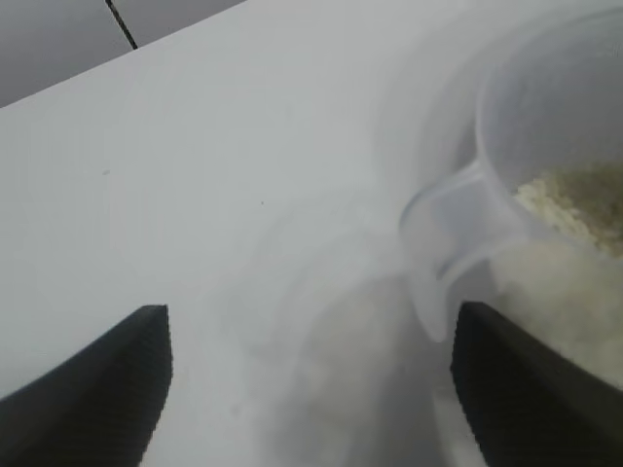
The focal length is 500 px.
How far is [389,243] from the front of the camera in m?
0.190

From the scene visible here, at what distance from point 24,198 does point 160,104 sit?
87 mm

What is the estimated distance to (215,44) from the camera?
31.6 centimetres

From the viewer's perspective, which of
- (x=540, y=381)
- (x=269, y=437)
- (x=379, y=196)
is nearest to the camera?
(x=540, y=381)

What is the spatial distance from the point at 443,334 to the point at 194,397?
0.283 feet

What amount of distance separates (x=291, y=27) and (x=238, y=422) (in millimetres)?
232

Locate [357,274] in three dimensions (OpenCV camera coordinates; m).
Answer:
(0.015, 0.020, 0.185)

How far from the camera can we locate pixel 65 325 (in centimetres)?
20.5

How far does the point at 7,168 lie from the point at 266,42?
0.165 m

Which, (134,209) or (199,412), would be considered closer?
(199,412)

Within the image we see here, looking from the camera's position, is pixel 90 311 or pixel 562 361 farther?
pixel 90 311

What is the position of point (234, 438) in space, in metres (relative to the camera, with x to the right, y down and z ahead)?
(-0.026, 0.069, 0.159)

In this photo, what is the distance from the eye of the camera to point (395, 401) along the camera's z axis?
0.154 meters

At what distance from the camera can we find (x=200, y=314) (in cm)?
19.2

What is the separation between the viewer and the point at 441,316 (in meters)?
0.167

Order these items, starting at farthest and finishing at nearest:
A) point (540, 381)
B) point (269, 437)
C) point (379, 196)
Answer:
point (379, 196) > point (269, 437) > point (540, 381)

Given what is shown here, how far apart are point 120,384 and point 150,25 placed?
371mm

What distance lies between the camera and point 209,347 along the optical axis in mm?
182

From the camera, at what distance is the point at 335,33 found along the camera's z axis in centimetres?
29.0

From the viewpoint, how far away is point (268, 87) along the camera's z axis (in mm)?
273

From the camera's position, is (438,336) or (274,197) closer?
(438,336)

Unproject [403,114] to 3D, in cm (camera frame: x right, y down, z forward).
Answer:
(4.0, -4.9, 23.3)

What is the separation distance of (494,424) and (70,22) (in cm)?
40.4
